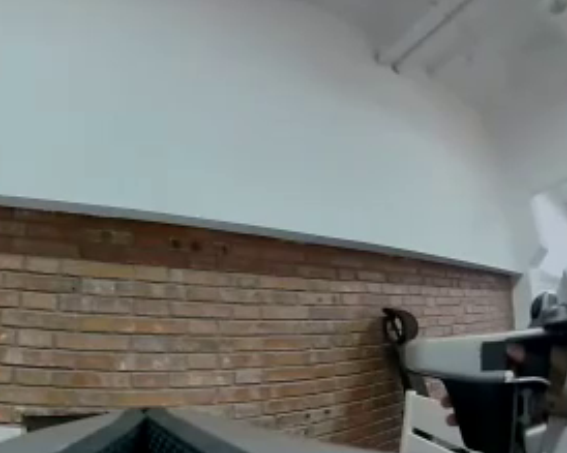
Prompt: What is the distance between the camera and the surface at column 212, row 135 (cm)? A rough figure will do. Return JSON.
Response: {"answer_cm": 111}

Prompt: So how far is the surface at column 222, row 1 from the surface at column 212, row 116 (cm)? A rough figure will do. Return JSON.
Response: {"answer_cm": 84}

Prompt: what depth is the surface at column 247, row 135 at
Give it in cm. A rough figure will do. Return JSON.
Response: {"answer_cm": 122}

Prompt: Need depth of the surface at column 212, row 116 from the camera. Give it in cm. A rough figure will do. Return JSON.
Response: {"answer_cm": 114}

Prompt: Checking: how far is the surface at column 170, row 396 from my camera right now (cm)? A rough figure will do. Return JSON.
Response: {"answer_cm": 87}

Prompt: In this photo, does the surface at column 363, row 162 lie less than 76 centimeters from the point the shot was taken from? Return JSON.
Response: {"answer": false}

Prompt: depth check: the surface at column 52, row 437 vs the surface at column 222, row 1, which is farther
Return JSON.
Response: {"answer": "surface at column 222, row 1"}

